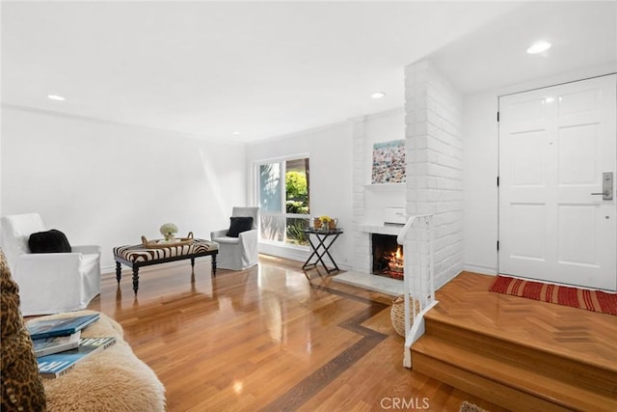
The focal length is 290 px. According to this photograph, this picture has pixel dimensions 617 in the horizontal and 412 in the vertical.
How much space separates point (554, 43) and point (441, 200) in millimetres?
1482

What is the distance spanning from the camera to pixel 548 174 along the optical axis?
9.51 ft

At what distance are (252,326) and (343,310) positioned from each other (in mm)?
945

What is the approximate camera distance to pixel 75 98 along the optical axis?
3453 mm

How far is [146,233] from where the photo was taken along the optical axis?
4.87 metres

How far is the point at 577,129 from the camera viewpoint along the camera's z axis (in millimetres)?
2746

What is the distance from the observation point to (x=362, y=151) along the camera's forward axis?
4.32 meters

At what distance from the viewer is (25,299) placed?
2939 mm

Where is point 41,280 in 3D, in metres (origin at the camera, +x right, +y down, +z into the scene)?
(-2.72, 0.76, 2.97)

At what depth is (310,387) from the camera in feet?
5.93

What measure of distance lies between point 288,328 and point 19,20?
302 cm

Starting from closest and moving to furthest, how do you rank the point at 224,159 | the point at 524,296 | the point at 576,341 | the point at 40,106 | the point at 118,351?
1. the point at 118,351
2. the point at 576,341
3. the point at 524,296
4. the point at 40,106
5. the point at 224,159

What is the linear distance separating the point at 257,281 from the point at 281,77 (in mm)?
2647

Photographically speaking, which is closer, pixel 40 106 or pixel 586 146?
pixel 586 146

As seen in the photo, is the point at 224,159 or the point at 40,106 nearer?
the point at 40,106

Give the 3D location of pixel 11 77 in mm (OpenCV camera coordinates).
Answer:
(-2918, -1258, 2850)

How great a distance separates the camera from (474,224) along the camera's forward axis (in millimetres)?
3340

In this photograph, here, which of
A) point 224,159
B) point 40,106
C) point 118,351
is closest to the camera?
point 118,351

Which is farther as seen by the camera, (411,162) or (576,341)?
(411,162)

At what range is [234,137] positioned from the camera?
5754 millimetres

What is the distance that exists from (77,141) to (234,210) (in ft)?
8.34

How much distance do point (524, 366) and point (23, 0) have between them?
3792 mm

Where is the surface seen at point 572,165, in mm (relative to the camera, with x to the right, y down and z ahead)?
(2514, -386, 2770)
